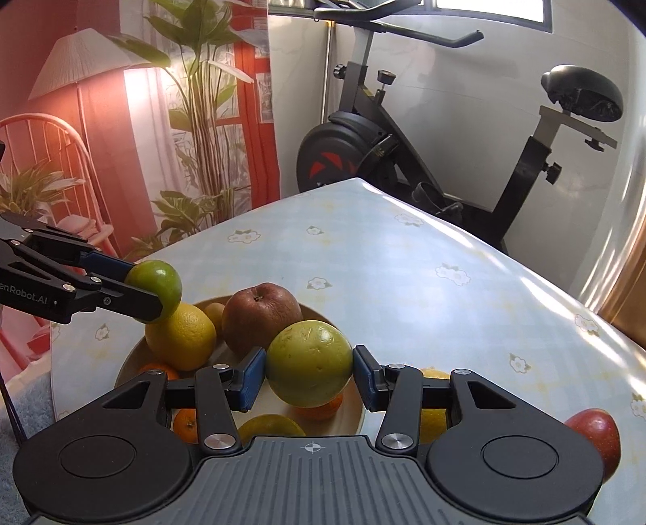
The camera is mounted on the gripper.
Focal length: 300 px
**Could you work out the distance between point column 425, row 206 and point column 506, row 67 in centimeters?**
61.8 cm

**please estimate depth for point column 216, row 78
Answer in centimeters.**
57.9 cm

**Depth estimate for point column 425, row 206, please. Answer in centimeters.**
59.9 cm

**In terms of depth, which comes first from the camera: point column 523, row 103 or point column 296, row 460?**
point column 296, row 460

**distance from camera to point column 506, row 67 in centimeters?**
59.7 cm

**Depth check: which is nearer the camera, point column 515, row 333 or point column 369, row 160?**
point column 515, row 333

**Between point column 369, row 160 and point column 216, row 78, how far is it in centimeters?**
49.8 cm

